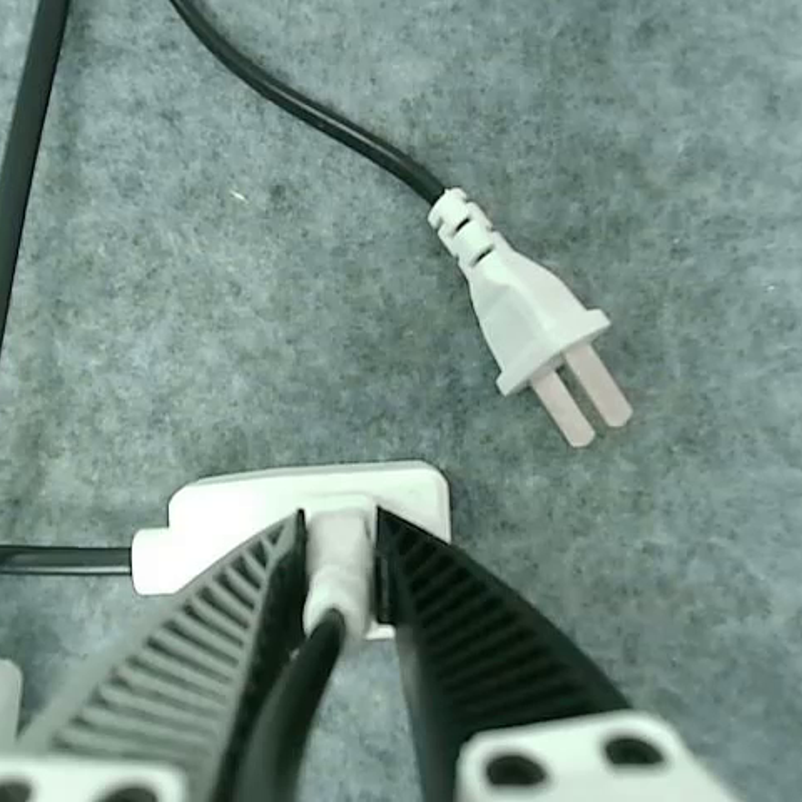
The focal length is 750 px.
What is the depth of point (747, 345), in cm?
15.2
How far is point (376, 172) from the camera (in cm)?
14.5
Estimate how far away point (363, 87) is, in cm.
14.3
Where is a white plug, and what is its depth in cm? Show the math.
Pixel: (538, 326)
Opposite edges: (493, 355), (559, 279)
Span in the image = sqrt((559 - 493)^2 + (355 - 279)^2) = 101 px
True span: about 1.8 cm
Depth = focal length * true span / span in the image = 750 * 1.8 / 101 = 13.4 cm
